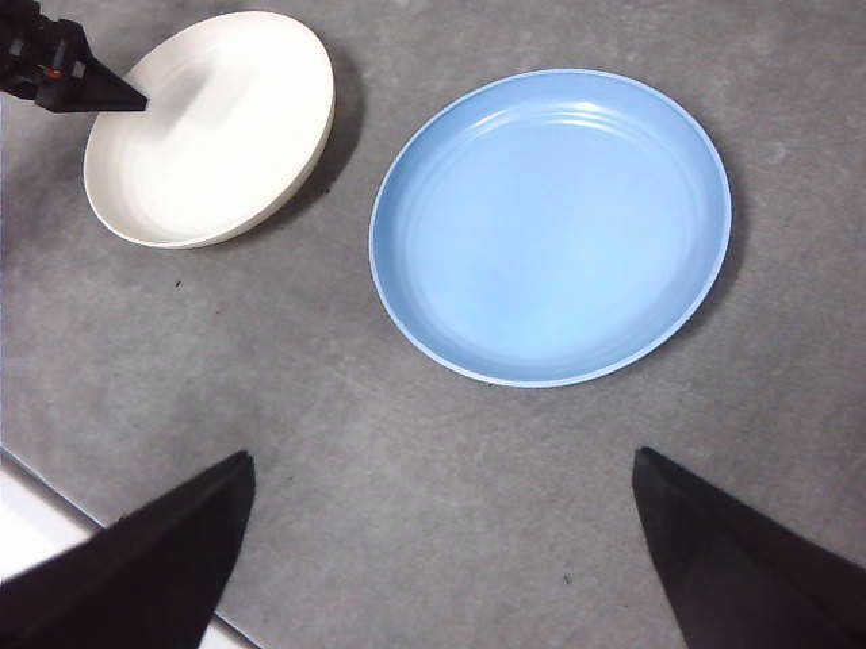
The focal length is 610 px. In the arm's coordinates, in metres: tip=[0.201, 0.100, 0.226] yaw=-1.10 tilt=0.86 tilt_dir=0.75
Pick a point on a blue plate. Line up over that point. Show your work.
Blue plate: pixel (555, 223)
Where the gripper would land: (569, 554)
Error right in the image ≈ 0.008 m, ignoring height (the point only appears left of the landing spot because of the viewpoint)
Error up in the image ≈ 0.182 m
Image right, in the arm's axes = (cos(yaw), sin(yaw)) = (cos(-1.10), sin(-1.10)) = (0.454, -0.891)
Image up, in the arm's axes = (-sin(yaw), cos(yaw)) = (0.891, 0.454)
Move = error right × image right + error up × image up = 0.008 × (0.454, -0.891) + 0.182 × (0.891, 0.454) = (0.166, 0.076) m
Target = tip + move = (0.201, 0.100) + (0.166, 0.076) = (0.367, 0.176) m
Distance to move = √(0.166² + 0.076²) = 0.183 m
Lined up to begin with (within 0.02 m)? 0.183 ≥ 0.02, so no
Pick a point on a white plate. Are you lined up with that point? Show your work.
White plate: pixel (218, 129)
Where the gripper would land: (569, 554)
Error right in the image ≈ -0.232 m
Error up in the image ≈ 0.301 m
Image right, in the arm's axes = (cos(yaw), sin(yaw)) = (cos(-1.10), sin(-1.10)) = (0.454, -0.891)
Image up, in the arm's axes = (-sin(yaw), cos(yaw)) = (0.891, 0.454)
Move = error right × image right + error up × image up = -0.232 × (0.454, -0.891) + 0.301 × (0.891, 0.454) = (0.163, 0.343) m
Target = tip + move = (0.201, 0.100) + (0.163, 0.343) = (0.364, 0.443) m
Distance to move = √(0.163² + 0.343²) = 0.380 m
Lined up (within 0.02 m)? 0.380 ≥ 0.02, so no
